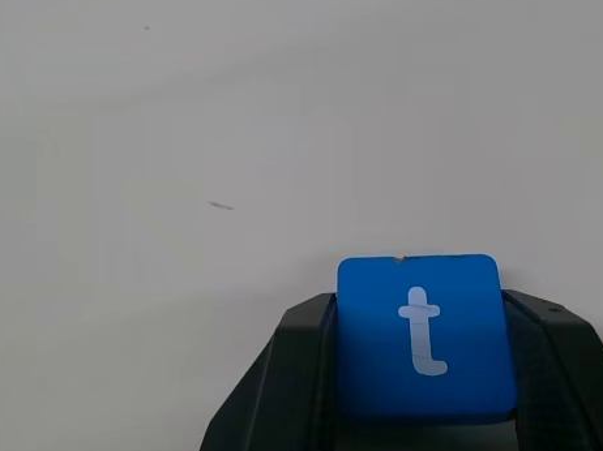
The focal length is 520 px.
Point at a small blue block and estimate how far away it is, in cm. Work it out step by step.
Position in the image: (424, 343)
Opposite edges: (422, 257), (427, 423)
Span in pixels = √((427 - 422)² + (423 - 257)²) = 166 px
Real span ≈ 3.0 cm
Distance from the camera = focal length × real span / span in pixels = 520 × 3.0 / 166 = 9.4 cm
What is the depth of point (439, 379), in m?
0.09
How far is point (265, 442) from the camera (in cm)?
6.1
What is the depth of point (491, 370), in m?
0.09
